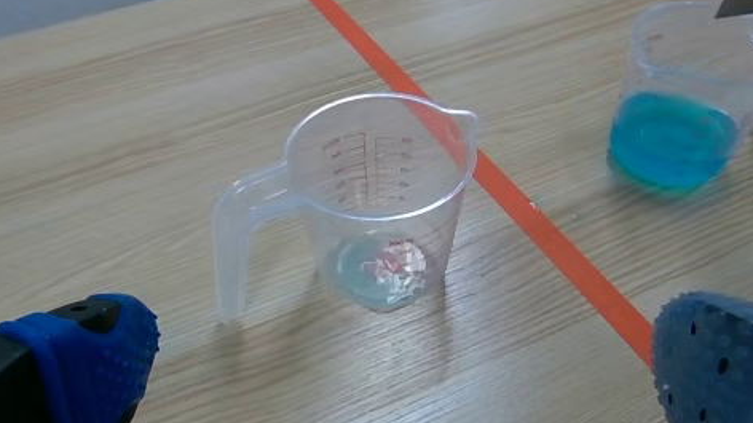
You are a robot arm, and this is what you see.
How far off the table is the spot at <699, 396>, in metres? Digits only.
0.197
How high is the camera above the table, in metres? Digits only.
0.282
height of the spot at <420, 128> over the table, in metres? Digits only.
0.077
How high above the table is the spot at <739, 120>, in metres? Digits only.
0.056
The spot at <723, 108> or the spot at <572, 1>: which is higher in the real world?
spot at <723, 108>
